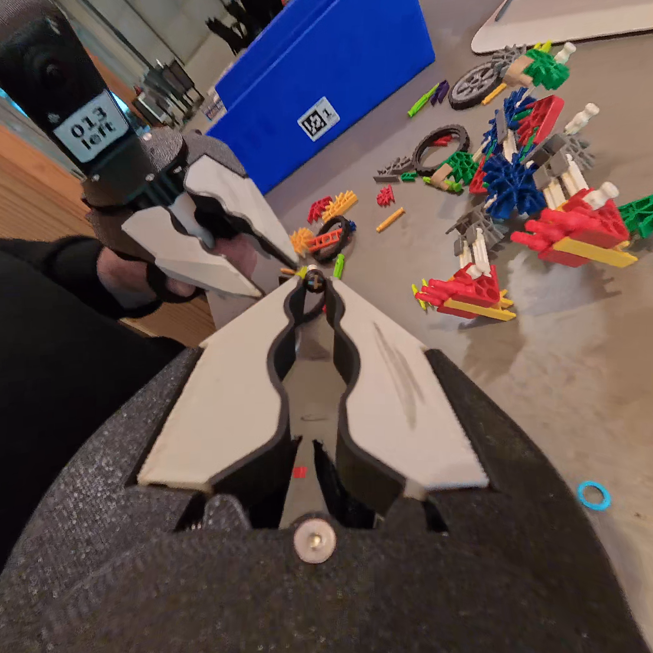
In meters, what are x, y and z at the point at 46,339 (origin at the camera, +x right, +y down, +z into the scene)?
(-0.187, 0.008, 0.227)

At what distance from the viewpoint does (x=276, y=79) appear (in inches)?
13.76

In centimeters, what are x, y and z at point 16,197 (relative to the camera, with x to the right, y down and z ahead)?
(-55.7, -23.2, 60.4)

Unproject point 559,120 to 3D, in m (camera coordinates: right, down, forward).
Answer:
(0.148, -0.132, 0.225)

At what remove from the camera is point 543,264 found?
187 mm

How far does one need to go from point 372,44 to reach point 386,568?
42.4 cm

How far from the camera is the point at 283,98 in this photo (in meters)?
0.366

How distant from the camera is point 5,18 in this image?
0.150 meters

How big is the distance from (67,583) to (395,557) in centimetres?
4.7

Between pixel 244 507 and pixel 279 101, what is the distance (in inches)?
16.09

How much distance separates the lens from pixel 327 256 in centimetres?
29.6

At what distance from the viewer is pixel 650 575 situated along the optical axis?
0.117 metres

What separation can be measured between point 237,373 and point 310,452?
151 millimetres

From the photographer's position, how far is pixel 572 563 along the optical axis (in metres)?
0.055

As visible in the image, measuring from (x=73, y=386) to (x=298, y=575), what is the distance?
0.769ft

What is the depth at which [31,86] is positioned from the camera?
0.167 meters

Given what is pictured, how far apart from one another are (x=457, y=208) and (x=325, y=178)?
187 millimetres

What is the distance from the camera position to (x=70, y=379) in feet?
0.729
